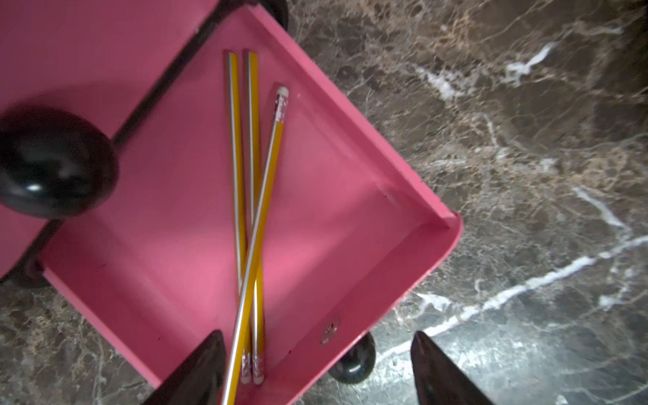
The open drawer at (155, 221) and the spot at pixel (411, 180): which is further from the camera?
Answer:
the open drawer at (155, 221)
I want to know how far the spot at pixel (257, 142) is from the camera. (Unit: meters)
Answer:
0.146 m
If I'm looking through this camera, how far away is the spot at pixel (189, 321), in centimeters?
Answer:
15.9 cm
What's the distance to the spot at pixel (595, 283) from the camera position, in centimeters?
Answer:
15.0 cm
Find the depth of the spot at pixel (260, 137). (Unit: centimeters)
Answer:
14.9 cm
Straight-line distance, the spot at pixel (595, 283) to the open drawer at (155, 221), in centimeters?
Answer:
27.3 cm
